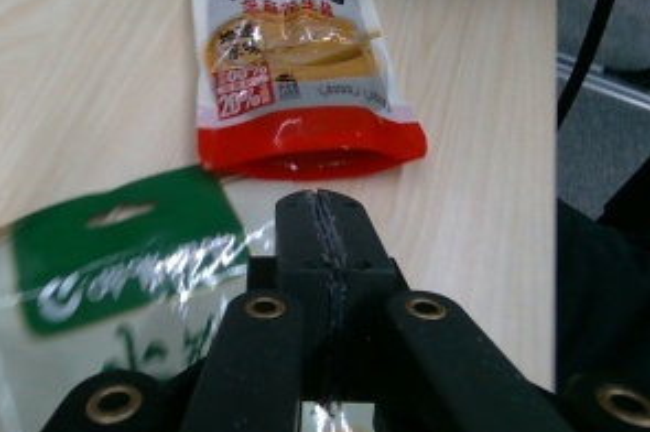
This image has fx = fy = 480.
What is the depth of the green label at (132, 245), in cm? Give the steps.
True size: about 7.2 cm
Endpoints: (19, 280), (234, 214)
Size in the image = sqrt((234 - 19)^2 + (280 - 214)^2) = 225 px
Depth = focal length * true size / size in the image = 480 * 7.2 / 225 = 15.4 cm
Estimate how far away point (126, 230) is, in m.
0.164
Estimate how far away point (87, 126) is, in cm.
19.1
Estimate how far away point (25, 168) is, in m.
0.179
